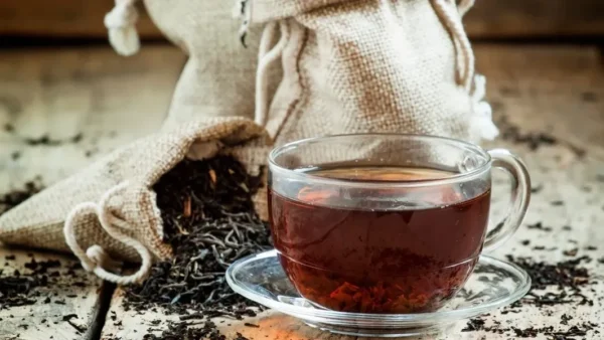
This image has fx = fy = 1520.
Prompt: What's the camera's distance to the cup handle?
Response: 27.1 inches.

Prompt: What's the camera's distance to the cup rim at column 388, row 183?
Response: 24.3 inches.

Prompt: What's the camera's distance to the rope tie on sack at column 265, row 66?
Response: 31.0 inches.

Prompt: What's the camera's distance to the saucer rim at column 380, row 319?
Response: 24.6 inches.

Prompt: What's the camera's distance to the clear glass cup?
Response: 24.4 inches.

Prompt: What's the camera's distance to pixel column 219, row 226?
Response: 29.3 inches.

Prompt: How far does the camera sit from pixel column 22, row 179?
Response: 35.9 inches.

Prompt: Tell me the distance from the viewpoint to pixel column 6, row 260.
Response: 30.0 inches.

